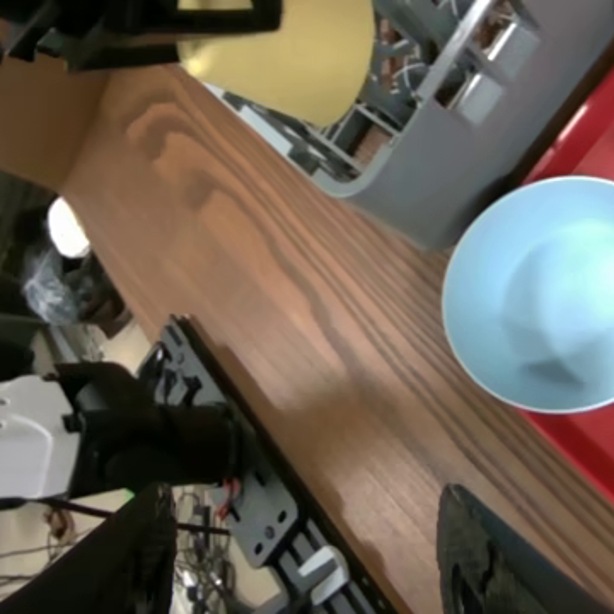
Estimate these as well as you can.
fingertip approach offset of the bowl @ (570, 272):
22 cm
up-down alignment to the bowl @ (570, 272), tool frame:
Down by 4 cm
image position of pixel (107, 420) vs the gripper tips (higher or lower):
Higher
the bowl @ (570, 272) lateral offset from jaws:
Right by 15 cm
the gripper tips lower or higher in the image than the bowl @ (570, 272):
Lower
